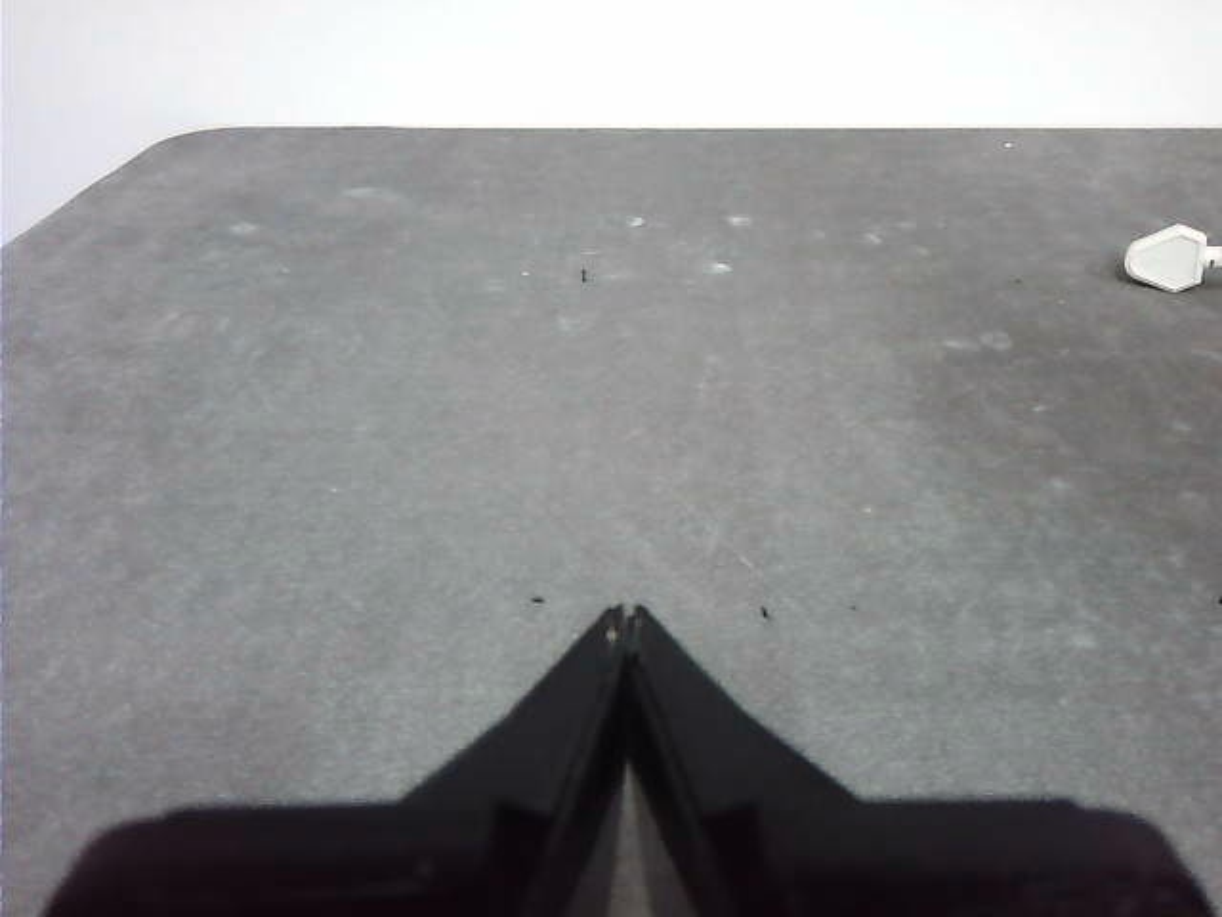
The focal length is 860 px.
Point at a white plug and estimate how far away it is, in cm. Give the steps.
Position in the image: (1169, 258)
Edge pixels: (1160, 229), (1185, 291)
Size in pixels = sqrt((1185 - 1160)**2 + (291 - 229)**2) = 67 px
True size ~ 3.5 cm
Distance = focal length * true size / size in pixels = 860 * 3.5 / 67 = 44.9 cm
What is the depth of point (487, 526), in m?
0.30
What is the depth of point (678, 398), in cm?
36.9
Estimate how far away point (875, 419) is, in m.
0.36
